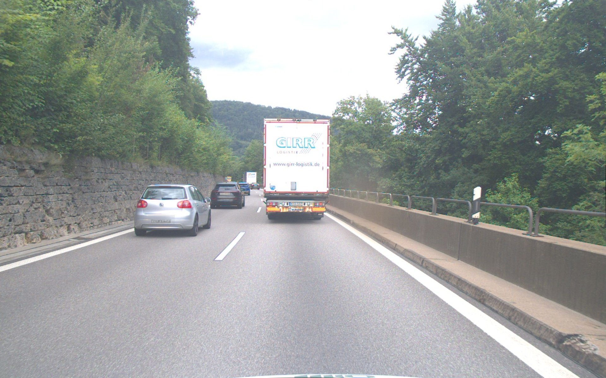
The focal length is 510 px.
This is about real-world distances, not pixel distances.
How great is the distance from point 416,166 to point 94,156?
74.3 feet

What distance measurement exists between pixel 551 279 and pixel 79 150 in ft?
43.3

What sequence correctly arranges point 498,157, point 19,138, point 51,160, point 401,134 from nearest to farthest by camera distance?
point 19,138, point 51,160, point 498,157, point 401,134

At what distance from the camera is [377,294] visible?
722cm

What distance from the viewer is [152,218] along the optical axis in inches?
521

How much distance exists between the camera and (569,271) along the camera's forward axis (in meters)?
6.08

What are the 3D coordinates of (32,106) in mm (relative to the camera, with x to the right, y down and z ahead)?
(-6872, -1893, 12695)

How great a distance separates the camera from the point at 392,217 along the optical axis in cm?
1628

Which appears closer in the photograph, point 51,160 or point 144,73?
point 51,160

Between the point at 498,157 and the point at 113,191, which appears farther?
the point at 498,157

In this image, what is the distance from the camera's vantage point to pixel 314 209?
1946cm

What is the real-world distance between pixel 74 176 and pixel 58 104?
79.2 inches

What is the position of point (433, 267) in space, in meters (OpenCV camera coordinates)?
(2.25, 1.41, 9.15)

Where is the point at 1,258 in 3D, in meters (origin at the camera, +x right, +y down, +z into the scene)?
(-6.04, 1.37, 10.06)

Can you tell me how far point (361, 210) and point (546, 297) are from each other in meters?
16.0

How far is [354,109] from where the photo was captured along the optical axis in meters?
58.8

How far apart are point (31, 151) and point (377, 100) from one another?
154 feet

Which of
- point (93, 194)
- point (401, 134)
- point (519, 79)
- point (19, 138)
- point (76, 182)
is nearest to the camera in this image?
point (19, 138)

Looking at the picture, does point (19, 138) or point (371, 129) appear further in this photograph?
point (371, 129)

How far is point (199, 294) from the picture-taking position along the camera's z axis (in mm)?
7106

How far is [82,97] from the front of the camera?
46.3 feet

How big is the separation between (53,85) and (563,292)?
1330cm

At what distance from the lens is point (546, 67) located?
77.6 feet
